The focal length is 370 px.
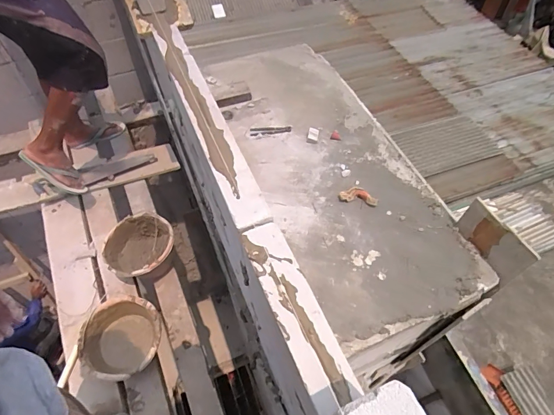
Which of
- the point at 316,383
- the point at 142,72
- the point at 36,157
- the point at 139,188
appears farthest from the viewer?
the point at 142,72

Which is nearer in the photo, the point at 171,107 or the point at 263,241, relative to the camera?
the point at 263,241

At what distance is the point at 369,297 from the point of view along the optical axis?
147.8 cm

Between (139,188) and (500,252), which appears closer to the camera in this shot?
(500,252)

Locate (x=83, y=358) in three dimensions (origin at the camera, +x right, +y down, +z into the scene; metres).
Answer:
(-0.604, 0.473, 1.171)

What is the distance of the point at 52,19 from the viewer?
117.9 centimetres

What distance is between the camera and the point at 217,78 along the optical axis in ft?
7.40

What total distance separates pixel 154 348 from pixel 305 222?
819 millimetres

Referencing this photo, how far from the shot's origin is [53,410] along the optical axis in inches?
16.76

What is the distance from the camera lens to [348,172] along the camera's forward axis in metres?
1.87

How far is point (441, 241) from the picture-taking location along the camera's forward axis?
163.6 cm

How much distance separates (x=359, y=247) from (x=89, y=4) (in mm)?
1752

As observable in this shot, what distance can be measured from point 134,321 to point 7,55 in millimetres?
1389

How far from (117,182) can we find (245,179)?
1144 mm

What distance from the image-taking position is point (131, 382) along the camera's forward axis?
1258 millimetres

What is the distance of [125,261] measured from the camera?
140.5 cm

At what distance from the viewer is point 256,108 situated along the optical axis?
2151 mm

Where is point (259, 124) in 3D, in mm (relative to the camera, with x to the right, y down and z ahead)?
(-99, -461, 2083)

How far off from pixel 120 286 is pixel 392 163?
1398 mm

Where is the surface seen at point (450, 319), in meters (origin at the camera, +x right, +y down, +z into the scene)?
(0.837, 0.542, 1.805)

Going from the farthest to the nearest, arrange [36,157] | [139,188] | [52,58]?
[139,188], [36,157], [52,58]

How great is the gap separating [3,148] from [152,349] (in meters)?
1.76

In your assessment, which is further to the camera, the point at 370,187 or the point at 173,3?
the point at 370,187
